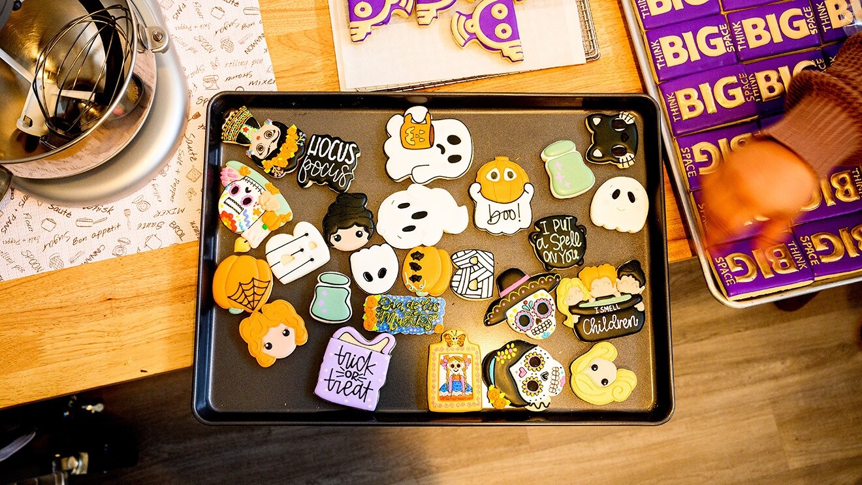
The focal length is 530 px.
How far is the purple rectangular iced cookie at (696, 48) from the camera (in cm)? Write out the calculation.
Edges: (649, 55), (731, 35)
True span ≈ 12.2 cm
Span in the image = √((731 - 649)² + (55 - 35)²) = 84 px
Distance = focal length · true span / span in the image = 530 · 12.2 / 84 = 77.0 cm
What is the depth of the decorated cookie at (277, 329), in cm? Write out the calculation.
Edges: (248, 350), (300, 316)
True span ≈ 8.5 cm
Span in the image = √((300 - 248)² + (350 - 316)²) = 62 px
Distance = focal length · true span / span in the image = 530 · 8.5 / 62 = 72.7 cm
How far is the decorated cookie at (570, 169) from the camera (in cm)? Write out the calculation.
Edges: (560, 140), (576, 196)
True span ≈ 8.3 cm
Span in the image = √((576 - 560)² + (196 - 140)²) = 58 px
Distance = focal length · true span / span in the image = 530 · 8.3 / 58 = 75.8 cm
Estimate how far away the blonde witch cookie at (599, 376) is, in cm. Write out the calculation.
Edges: (586, 352), (622, 401)
True span ≈ 8.4 cm
Span in the image = √((622 - 586)² + (401 - 352)²) = 61 px
Distance = focal length · true span / span in the image = 530 · 8.4 / 61 = 73.0 cm
